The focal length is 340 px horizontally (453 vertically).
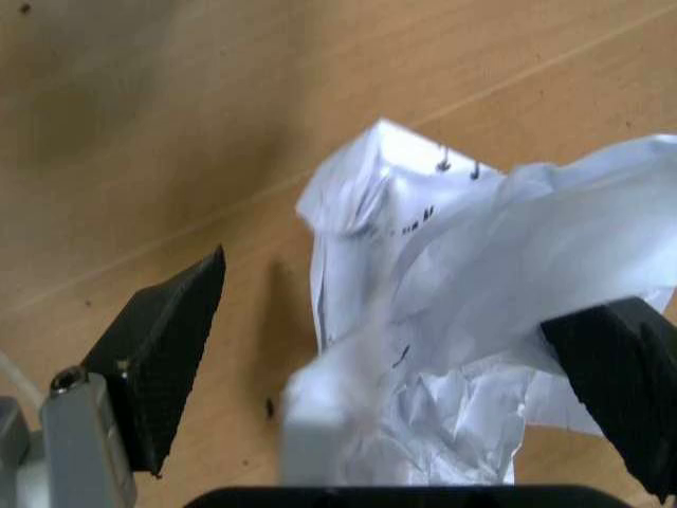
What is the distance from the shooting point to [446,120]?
0.186 metres

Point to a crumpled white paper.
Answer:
(465,350)

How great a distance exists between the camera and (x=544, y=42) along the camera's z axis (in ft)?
0.624

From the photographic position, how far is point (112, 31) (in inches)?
10.66

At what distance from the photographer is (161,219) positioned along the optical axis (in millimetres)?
202

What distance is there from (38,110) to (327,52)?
0.227 m

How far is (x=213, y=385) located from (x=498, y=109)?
181mm

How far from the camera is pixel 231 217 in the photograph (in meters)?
0.193

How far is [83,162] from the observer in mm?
230

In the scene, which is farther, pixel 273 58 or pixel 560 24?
pixel 273 58

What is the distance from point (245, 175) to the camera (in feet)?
0.658

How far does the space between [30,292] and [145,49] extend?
15.0 centimetres

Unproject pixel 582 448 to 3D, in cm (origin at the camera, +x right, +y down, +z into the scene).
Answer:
(9.3, 5.5, 12.9)

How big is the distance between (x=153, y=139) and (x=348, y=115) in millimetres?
131

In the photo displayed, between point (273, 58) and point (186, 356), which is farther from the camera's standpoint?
point (273, 58)

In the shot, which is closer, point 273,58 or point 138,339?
point 138,339

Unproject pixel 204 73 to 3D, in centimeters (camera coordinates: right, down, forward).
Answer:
(-9.2, -9.5, 23.4)

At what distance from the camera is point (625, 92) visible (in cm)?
17.2
